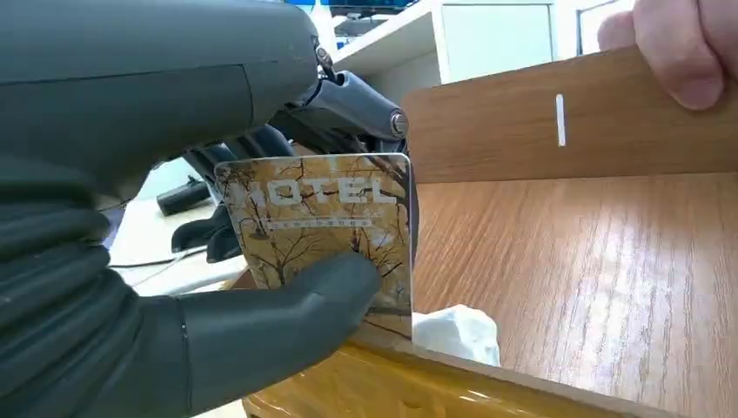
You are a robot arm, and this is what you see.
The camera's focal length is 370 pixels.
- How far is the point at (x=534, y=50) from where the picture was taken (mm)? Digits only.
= 480
